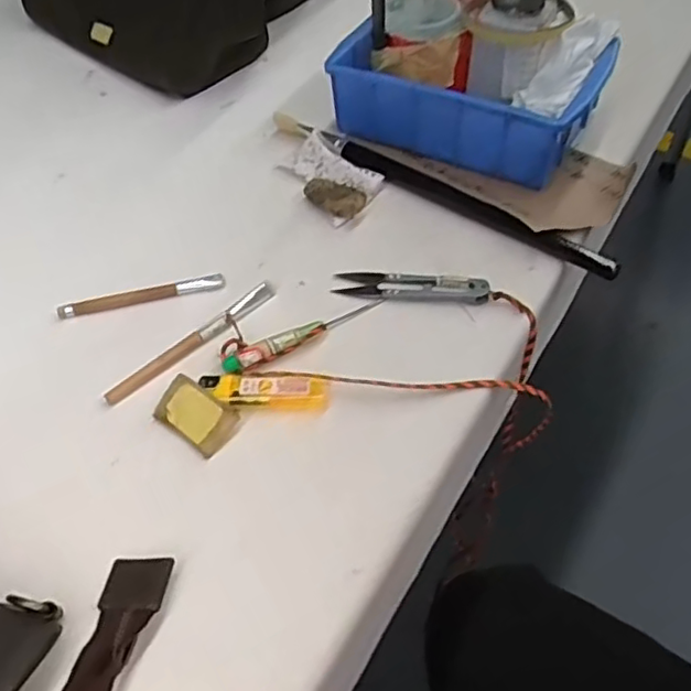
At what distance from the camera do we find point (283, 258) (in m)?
0.498

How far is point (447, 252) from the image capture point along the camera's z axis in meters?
0.496

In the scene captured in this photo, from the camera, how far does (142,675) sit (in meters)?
0.333

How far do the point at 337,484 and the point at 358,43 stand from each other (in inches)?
14.08

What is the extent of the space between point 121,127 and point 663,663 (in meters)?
0.629

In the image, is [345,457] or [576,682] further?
[576,682]

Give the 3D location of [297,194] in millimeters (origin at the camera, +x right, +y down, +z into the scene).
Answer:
(-37, -115, 534)

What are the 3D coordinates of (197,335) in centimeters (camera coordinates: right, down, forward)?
(-9.5, -0.6, 45.4)

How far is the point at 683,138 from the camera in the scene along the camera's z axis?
1719 mm

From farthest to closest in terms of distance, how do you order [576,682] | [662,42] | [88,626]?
[662,42] → [576,682] → [88,626]

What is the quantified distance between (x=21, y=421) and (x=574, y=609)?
0.464 metres

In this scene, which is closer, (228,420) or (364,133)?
(228,420)

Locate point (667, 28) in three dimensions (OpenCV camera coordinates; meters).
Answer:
(0.336, -0.331, 0.733)

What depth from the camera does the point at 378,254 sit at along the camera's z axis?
50.2 cm

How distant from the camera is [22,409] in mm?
434

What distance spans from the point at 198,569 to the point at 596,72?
0.442 meters

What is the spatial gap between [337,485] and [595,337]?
1.215 m

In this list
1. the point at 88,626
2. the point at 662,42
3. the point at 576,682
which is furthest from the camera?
the point at 662,42

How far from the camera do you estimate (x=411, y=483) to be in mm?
399

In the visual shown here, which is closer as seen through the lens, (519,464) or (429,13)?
(429,13)

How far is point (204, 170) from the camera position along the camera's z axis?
56.5cm

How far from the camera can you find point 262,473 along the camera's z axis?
0.393 metres

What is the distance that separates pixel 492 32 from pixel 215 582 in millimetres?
435
